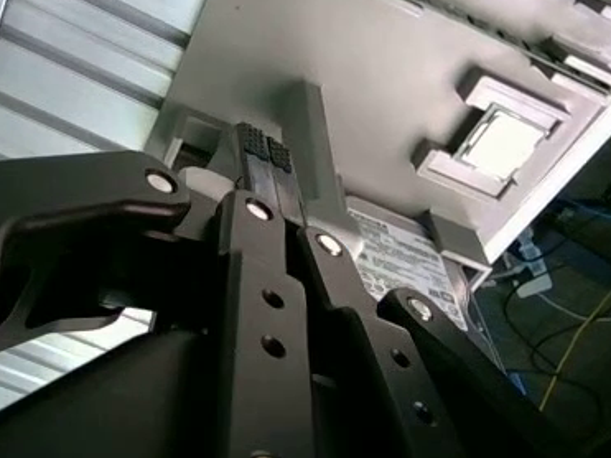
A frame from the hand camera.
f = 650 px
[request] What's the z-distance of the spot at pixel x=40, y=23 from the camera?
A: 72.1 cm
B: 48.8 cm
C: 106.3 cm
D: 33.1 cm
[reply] D
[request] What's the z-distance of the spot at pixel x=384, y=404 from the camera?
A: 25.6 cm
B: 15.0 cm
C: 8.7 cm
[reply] C
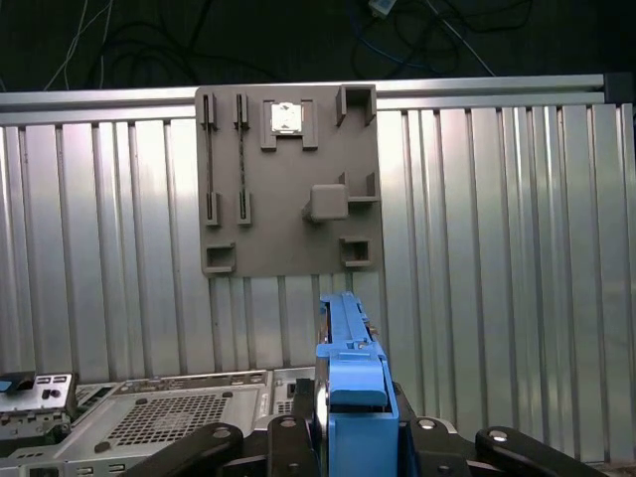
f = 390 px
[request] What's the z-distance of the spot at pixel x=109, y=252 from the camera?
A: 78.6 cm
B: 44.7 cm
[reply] B
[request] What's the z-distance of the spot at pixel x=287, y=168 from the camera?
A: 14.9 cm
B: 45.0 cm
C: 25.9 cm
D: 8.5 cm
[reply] B
